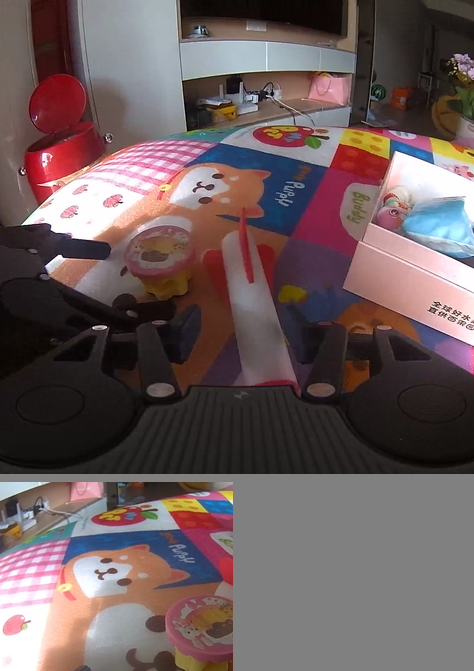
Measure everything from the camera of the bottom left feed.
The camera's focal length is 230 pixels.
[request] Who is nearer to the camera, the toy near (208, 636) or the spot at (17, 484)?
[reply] the toy near (208, 636)
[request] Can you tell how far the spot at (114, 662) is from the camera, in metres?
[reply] about 0.16 m
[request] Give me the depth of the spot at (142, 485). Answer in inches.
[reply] about 165 in
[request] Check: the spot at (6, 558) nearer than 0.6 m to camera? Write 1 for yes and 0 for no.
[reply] 1
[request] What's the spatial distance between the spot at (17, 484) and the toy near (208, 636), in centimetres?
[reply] about 146 cm
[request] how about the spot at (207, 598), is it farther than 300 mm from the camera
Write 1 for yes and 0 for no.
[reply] 0
